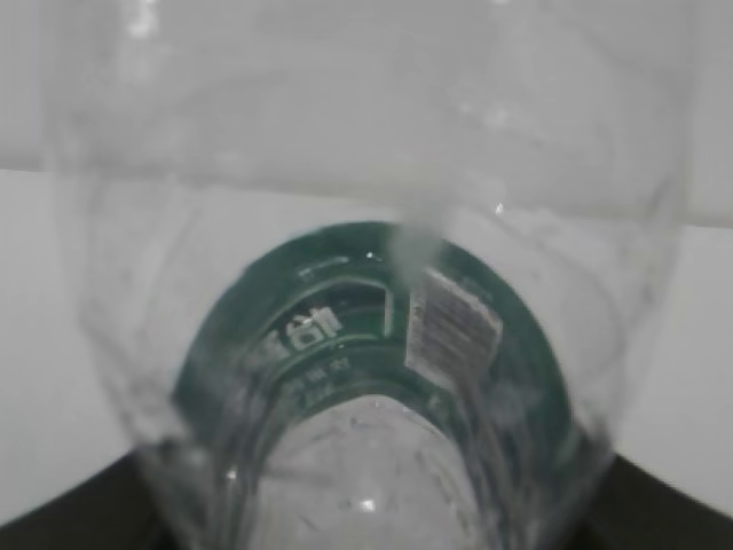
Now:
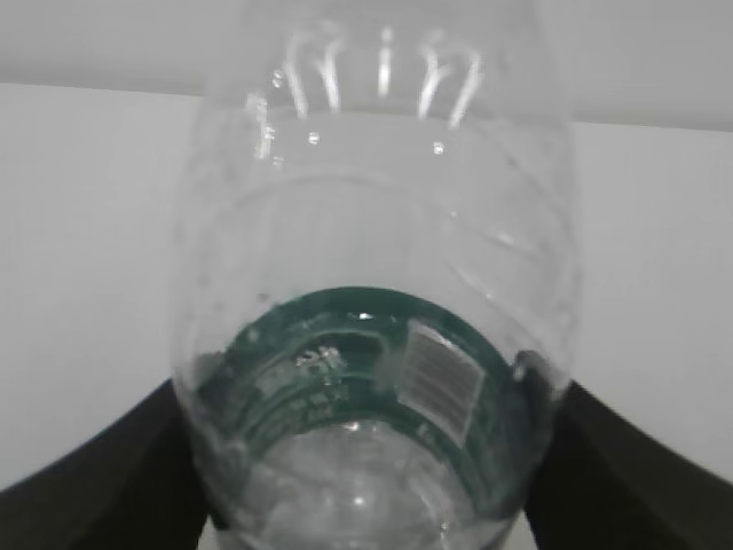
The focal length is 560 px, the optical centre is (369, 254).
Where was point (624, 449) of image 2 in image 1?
on the gripper
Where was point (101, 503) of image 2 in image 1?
on the gripper
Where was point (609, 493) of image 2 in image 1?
on the gripper
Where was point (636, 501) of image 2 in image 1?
on the gripper
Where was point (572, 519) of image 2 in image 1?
on the gripper
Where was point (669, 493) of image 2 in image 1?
on the gripper
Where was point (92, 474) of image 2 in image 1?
on the gripper
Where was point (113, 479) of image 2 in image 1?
on the gripper
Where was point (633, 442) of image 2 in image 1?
on the gripper
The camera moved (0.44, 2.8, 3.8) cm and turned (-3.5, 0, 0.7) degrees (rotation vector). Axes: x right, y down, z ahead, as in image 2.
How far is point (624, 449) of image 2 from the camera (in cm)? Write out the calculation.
Match in image 1: it moves with the camera, so can't triangulate
Depth by eye: about 8.2 cm
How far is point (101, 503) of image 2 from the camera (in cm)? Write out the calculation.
Match in image 1: it moves with the camera, so can't triangulate
Depth by eye: about 7.0 cm
